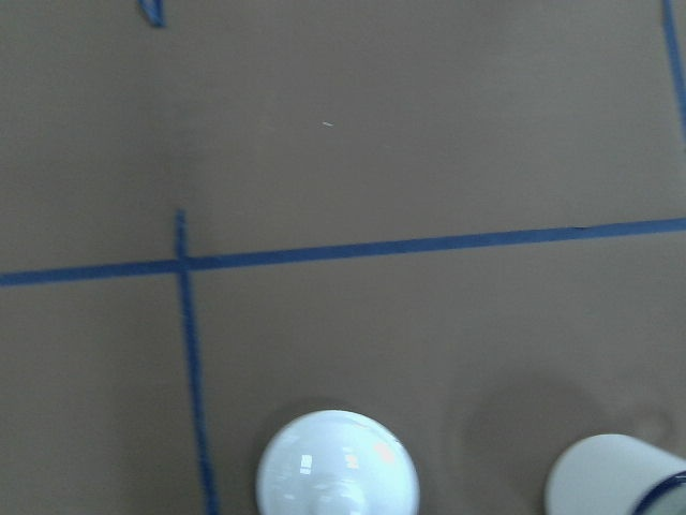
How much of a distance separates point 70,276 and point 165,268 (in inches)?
2.64

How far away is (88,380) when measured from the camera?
34.9 centimetres

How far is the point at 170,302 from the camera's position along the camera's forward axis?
1.167 ft

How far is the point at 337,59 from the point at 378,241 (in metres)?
0.141

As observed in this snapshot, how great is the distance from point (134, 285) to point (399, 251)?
0.630 ft

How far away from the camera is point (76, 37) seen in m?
0.369

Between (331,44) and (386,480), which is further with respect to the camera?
(331,44)

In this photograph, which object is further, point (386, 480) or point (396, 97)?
point (396, 97)

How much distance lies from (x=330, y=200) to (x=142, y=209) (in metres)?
0.137

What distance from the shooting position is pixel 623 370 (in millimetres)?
368

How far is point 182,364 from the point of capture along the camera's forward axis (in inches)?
13.90

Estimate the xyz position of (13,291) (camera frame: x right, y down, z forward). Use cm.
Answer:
(-23.3, 2.2, 35.1)

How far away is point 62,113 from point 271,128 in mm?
153

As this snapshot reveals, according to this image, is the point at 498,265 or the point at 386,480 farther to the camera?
the point at 498,265

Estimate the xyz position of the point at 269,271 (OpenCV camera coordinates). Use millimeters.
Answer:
(-53, 9, 360)

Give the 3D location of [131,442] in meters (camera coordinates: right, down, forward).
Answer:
(-0.148, 0.128, 0.348)

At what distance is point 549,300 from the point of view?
14.52 inches

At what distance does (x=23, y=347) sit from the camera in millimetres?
349

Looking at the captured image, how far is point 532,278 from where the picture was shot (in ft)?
1.211

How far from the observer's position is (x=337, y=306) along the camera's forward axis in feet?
1.185

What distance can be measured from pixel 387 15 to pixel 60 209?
281 mm
